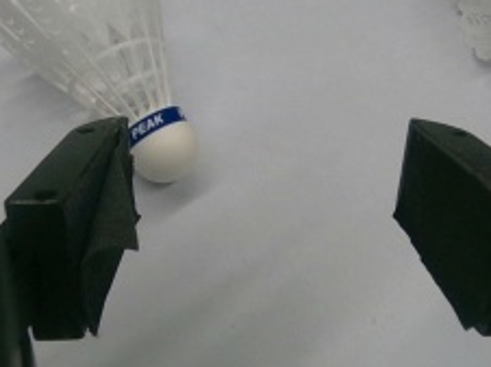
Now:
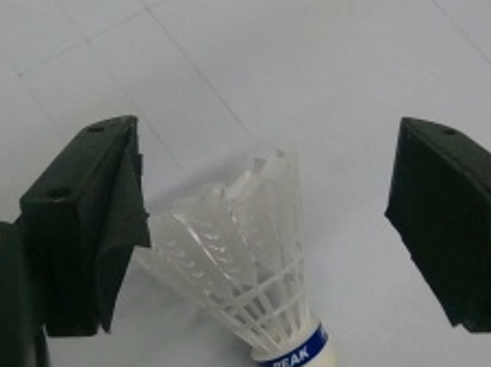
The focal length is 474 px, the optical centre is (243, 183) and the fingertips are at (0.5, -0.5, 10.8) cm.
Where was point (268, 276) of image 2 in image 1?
[121, 39]
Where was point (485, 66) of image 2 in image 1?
out of view
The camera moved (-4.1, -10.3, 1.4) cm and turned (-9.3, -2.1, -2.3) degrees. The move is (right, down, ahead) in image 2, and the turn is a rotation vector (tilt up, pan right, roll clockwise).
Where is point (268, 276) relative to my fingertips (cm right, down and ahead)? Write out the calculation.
Same point in image 1: (121, 39)
Lens distortion: small
With the camera's turn undone = (121, 39) rotated by (9.3, 2.1, 2.3) degrees = (140, -53)
Disparity in y = -53 − 276 = -329 px
Pixels from centre = -53 − 183 = -236 px
Depth = (focal length × move down − pixels from centre × move ahead) / disparity = (474 × (-10.3) − (-236) × 1.4) / (-329) = (-4882.2 − (-330.4)) / (-329) = -4551.8 / (-329) = 13.8 cm
Right of the camera = (x − centre x) × depth / focal length = (268 − 243) × 13.8 / 474 = 0.7 cm
Down from the camera = (y − centre y) × depth / focal length = (276 − 183) × 13.8 / 474 = 2.7 cm
Offset = (right, down, depth) − fingertips = (0.7, 2.7, 13.8) − (0.5, -0.5, 10.8) = (0.2, 3.2, 3.0) cm
Would closing now pinch that exact spot? no
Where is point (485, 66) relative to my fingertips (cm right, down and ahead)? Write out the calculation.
Same point in image 1: out of view, so can't triangulate
Estimated depth ≈ 22.5 cm
Right of the camera = (x − centre x) × depth / focal length = (485 − 243) × 22.5 / 474 = 11.5 cm
Down from the camera = (y − centre y) × depth / focal length = (66 − 183) × 22.5 / 474 = -5.6 cm
Offset = (right, down, depth) − fingertips = (11.5, -5.6, 22.5) − (0.5, -0.5, 10.8) = (11.0, -5.1, 11.7) cm
Would closing now pinch that exact spot? no
